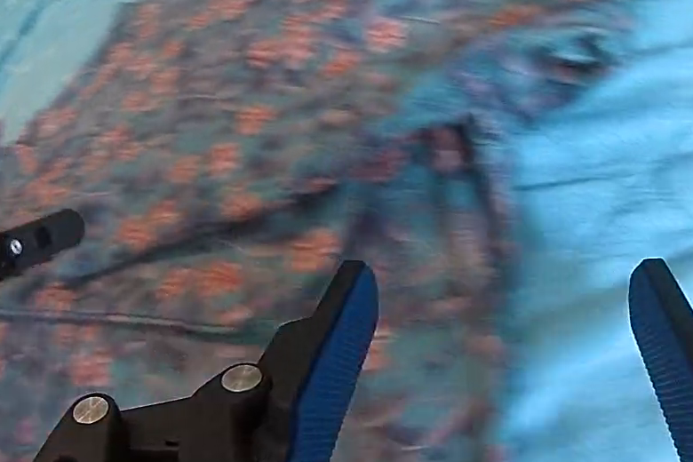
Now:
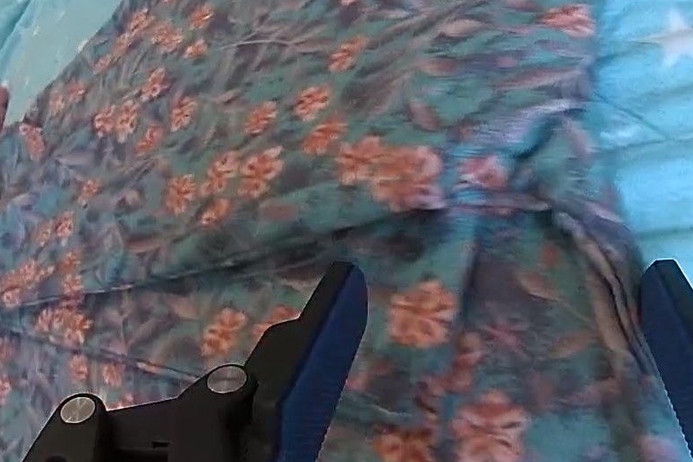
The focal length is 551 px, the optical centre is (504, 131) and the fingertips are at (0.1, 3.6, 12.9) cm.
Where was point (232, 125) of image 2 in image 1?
[200, 141]
